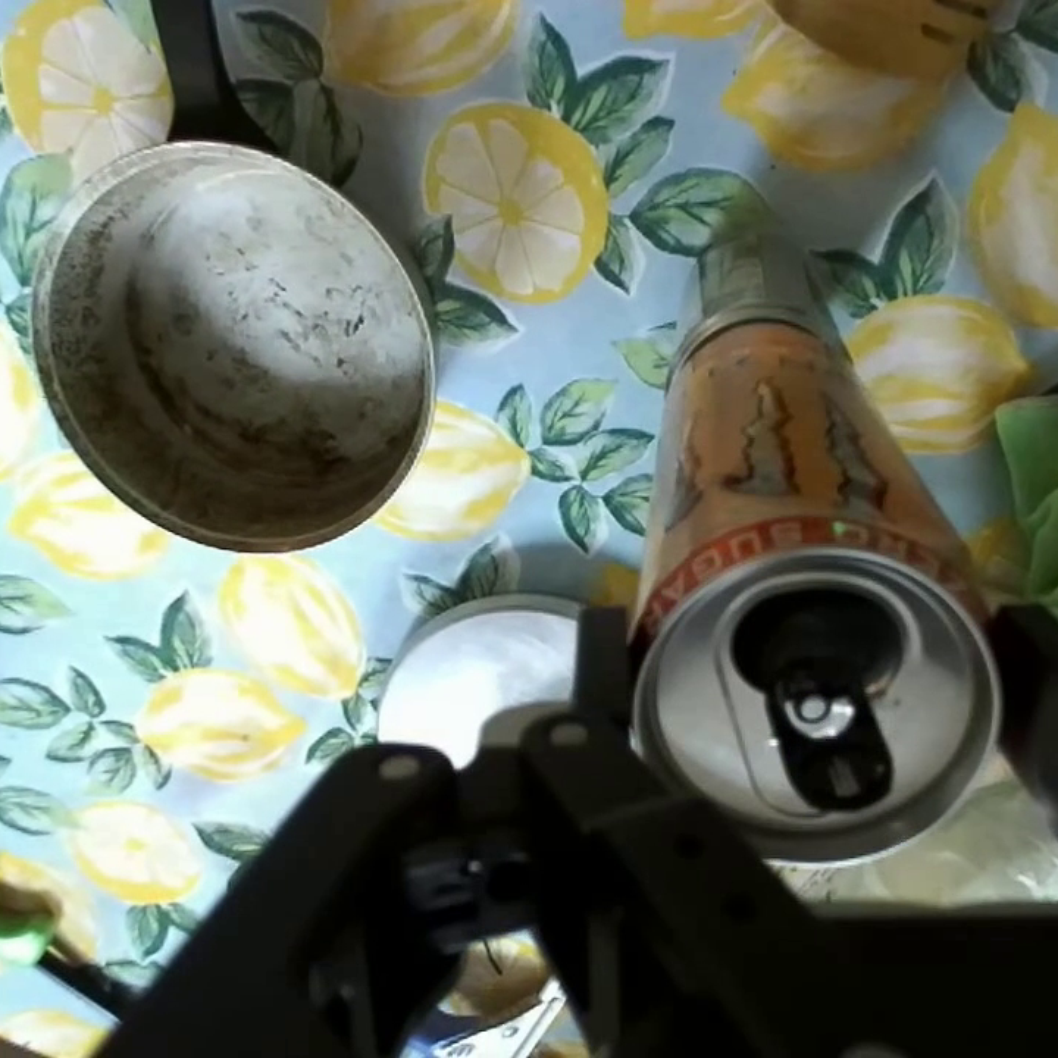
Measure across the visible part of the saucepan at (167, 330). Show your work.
Physical span ~ 14.9 cm
Opposite edges: (55, 415), (344, 196)
Span in pixels = sqrt((344 - 55)**2 + (415 - 196)**2) = 363 px
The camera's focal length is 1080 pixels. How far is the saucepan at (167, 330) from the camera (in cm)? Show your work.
Distance from the camera = focal length * physical span / span in pixels = 1080 * 14.9 / 363 = 44.3 cm
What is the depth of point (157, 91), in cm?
44.1
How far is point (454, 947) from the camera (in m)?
0.12
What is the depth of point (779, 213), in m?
0.44
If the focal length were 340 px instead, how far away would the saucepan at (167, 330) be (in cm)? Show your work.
Distance from the camera = focal length * physical span / span in pixels = 340 * 14.9 / 363 = 14.0 cm
